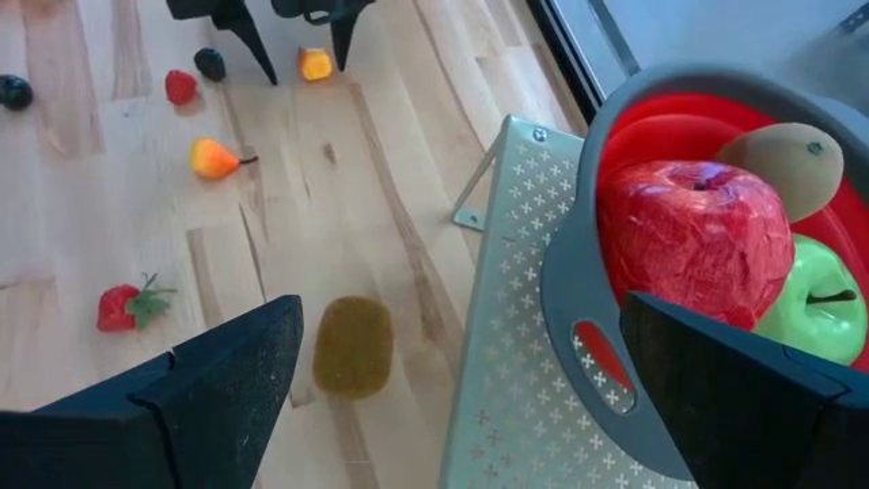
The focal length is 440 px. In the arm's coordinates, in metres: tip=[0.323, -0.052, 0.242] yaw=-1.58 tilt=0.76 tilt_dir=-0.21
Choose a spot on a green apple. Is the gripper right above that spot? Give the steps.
Green apple: at (812, 319)
Going straight down, the gripper lands at: (386, 384)
Error right in the picture: about 0.172 m
Error up in the picture: about 0.017 m
Picture right, in the arm's axes = (cos(yaw), sin(yaw)) = (cos(-1.58), sin(-1.58)) = (-0.009, -1.000)
Picture up, in the arm's axes = (-sin(yaw), cos(yaw)) = (1.000, -0.009)
Move = error right * picture right + error up * picture up = 0.172 * (-0.009, -1.000) + 0.017 * (1.000, -0.009) = (0.015, -0.172) m
Target = tip + move = (0.323, -0.052) + (0.015, -0.172) = (0.338, -0.224) m
Distance to move = sqrt(0.015^2 + (-0.172)^2) = 0.173 m
Lined up (within 0.02 m)? 0.173 >= 0.02, so no
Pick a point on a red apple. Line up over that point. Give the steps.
Red apple: at (693, 219)
Going straight down, the gripper lands at: (386, 384)
Error right in the picture: about 0.087 m
Error up in the picture: about 0.042 m
Picture right, in the arm's axes = (cos(yaw), sin(yaw)) = (cos(-1.58), sin(-1.58)) = (-0.009, -1.000)
Picture up, in the arm's axes = (-sin(yaw), cos(yaw)) = (1.000, -0.009)
Move = error right * picture right + error up * picture up = 0.087 * (-0.009, -1.000) + 0.042 * (1.000, -0.009) = (0.041, -0.087) m
Target = tip + move = (0.323, -0.052) + (0.041, -0.087) = (0.364, -0.139) m
Distance to move = sqrt(0.041^2 + (-0.087)^2) = 0.096 m
Lined up before the move (within 0.02 m)? 0.096 >= 0.02, so no
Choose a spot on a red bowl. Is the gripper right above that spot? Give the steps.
Red bowl: at (676, 127)
Going straight down, the gripper lands at: (386, 384)
Error right in the picture: about 0.139 m
Error up in the picture: about 0.125 m
Picture right, in the arm's axes = (cos(yaw), sin(yaw)) = (cos(-1.58), sin(-1.58)) = (-0.009, -1.000)
Picture up, in the arm's axes = (-sin(yaw), cos(yaw)) = (1.000, -0.009)
Move = error right * picture right + error up * picture up = 0.139 * (-0.009, -1.000) + 0.125 * (1.000, -0.009) = (0.124, -0.140) m
Target = tip + move = (0.323, -0.052) + (0.124, -0.140) = (0.447, -0.192) m
Distance to move = sqrt(0.124^2 + (-0.140)^2) = 0.187 m
Lined up (within 0.02 m)? 0.187 >= 0.02, so no
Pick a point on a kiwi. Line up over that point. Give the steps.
Kiwi: at (785, 151)
Going straight down, the gripper lands at: (386, 384)
Error right in the picture: about 0.162 m
Error up in the picture: about 0.090 m
Picture right, in the arm's axes = (cos(yaw), sin(yaw)) = (cos(-1.58), sin(-1.58)) = (-0.009, -1.000)
Picture up, in the arm's axes = (-sin(yaw), cos(yaw)) = (1.000, -0.009)
Move = error right * picture right + error up * picture up = 0.162 * (-0.009, -1.000) + 0.090 * (1.000, -0.009) = (0.089, -0.163) m
Target = tip + move = (0.323, -0.052) + (0.089, -0.163) = (0.412, -0.215) m
Distance to move = sqrt(0.089^2 + (-0.163)^2) = 0.186 m
Lined up before the move (within 0.02 m)? 0.186 >= 0.02, so no
